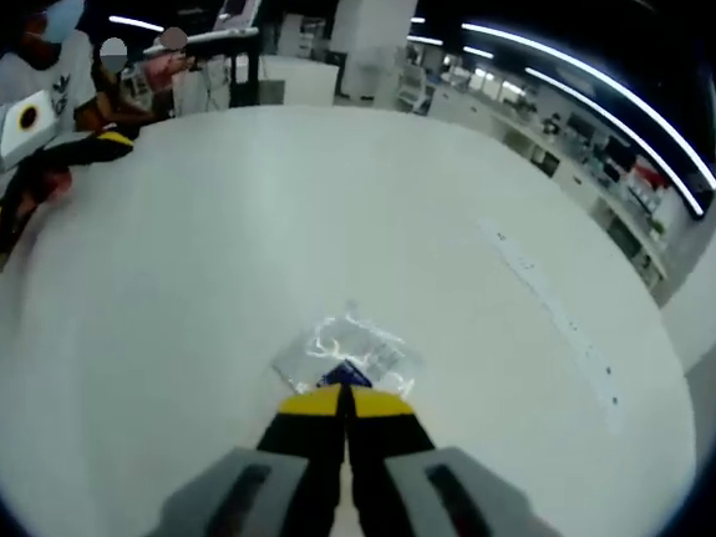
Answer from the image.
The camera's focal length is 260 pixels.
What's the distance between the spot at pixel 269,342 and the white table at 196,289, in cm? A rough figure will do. 6 cm
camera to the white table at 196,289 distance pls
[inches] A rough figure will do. 6 in
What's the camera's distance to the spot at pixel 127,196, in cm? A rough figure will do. 19 cm
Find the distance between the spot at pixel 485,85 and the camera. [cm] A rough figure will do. 327 cm
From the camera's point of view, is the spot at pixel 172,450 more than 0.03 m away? yep
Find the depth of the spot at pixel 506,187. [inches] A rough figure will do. 15 in
